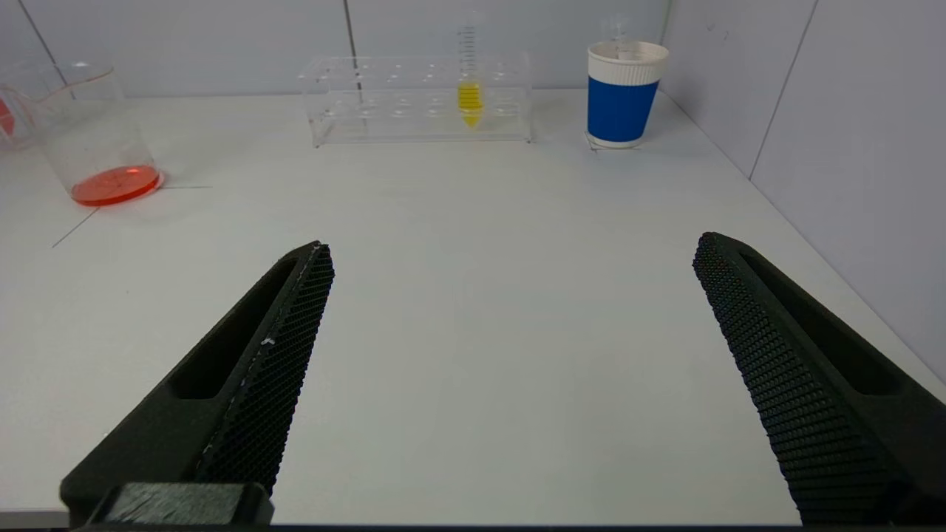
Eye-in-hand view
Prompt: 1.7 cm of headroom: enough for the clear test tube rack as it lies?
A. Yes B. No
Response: B.

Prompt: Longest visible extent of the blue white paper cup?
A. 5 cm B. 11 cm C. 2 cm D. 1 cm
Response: B.

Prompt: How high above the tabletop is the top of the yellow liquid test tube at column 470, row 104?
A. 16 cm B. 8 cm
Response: B.

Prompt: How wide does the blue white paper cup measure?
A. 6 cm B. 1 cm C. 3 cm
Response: A.

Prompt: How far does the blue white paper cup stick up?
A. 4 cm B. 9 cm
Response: B.

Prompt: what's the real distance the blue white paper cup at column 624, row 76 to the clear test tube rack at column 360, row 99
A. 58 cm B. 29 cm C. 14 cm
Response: B.

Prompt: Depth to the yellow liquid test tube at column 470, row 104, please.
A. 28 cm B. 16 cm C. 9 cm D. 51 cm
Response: D.

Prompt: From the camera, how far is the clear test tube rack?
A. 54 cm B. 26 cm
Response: A.

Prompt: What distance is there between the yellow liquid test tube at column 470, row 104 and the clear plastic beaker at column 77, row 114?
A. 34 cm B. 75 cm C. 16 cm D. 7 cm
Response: A.

